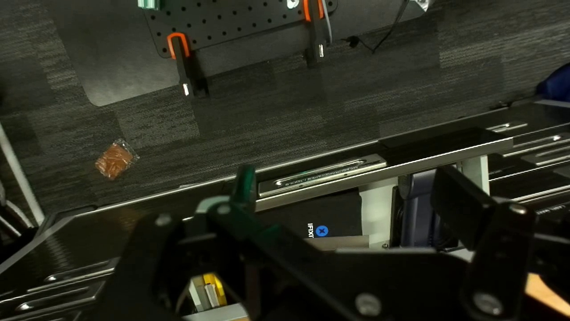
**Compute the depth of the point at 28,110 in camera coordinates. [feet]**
Depth: 4.6 ft.

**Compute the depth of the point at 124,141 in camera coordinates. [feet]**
Depth: 4.8 ft.

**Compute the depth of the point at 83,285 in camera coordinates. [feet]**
Depth: 2.0 ft.

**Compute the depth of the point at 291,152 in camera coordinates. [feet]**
Depth: 4.8 ft.

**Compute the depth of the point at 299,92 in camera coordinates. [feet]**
Depth: 4.6 ft.

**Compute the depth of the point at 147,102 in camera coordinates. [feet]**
Depth: 4.6 ft.

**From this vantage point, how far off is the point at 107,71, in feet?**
Depth: 1.9 ft.

